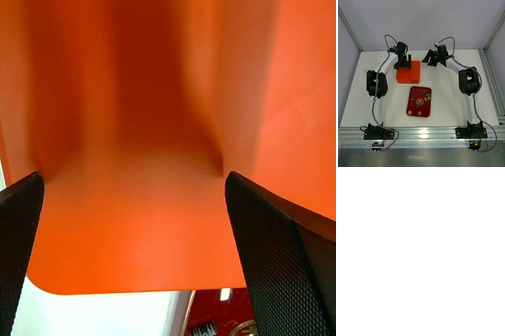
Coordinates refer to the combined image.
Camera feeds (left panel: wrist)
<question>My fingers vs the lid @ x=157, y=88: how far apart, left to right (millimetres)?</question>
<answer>10 mm to the right</answer>
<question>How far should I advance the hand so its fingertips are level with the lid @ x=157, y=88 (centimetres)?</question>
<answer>2.1 cm</answer>
